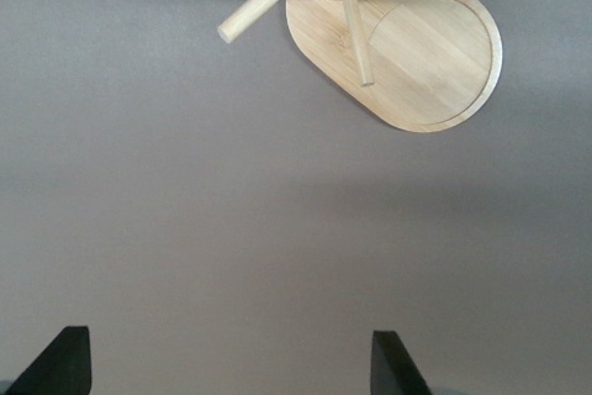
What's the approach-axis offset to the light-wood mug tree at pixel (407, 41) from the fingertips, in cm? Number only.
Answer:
30.3
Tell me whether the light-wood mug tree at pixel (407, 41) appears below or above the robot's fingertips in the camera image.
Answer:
above
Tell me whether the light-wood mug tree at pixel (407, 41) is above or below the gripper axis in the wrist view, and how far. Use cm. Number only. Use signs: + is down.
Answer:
-16.4
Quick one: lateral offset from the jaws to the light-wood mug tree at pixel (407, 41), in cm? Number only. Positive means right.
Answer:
14.8
